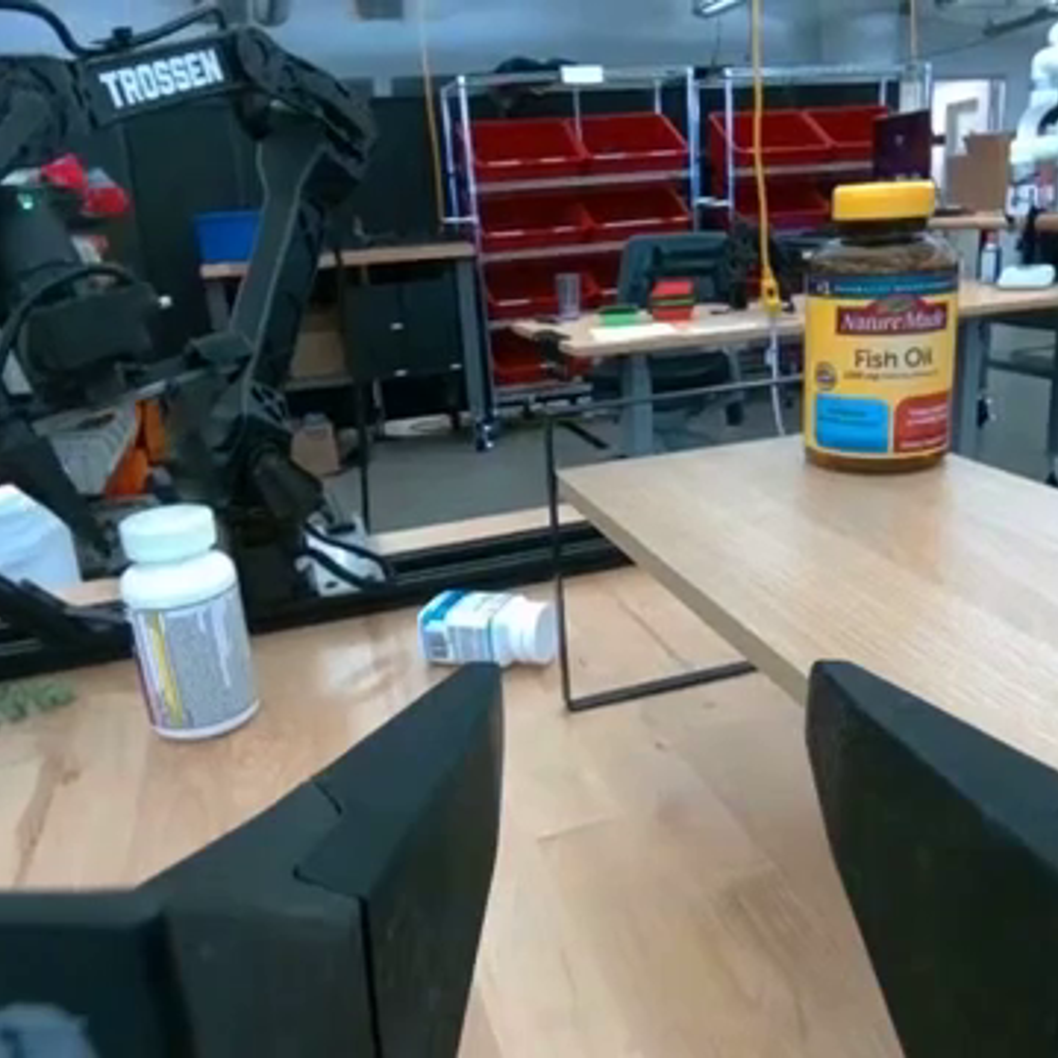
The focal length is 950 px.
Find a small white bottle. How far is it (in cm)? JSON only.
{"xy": [183, 601], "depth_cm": 53.2}
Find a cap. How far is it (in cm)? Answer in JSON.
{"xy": [168, 533], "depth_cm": 52.7}
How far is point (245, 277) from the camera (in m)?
0.69
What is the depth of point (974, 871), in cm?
7.1
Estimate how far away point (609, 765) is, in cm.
50.4
